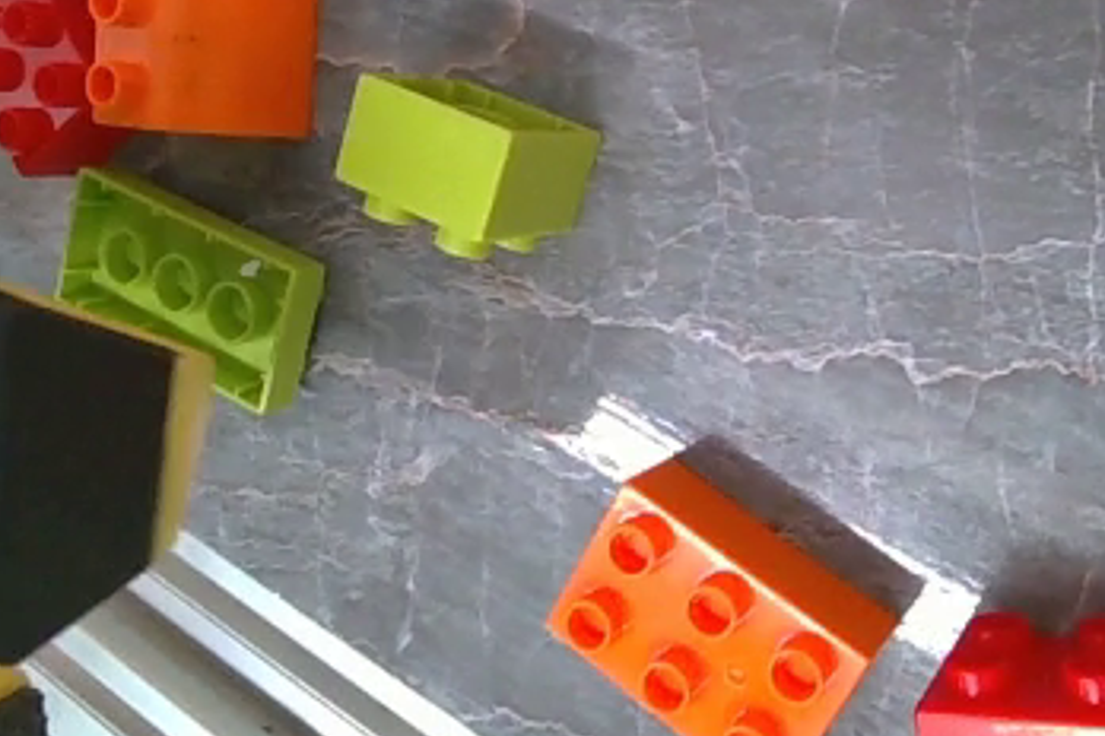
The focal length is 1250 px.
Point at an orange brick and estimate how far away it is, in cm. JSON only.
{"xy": [703, 617], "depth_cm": 19.8}
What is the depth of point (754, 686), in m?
0.196
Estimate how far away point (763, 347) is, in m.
0.211
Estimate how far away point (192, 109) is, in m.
0.237
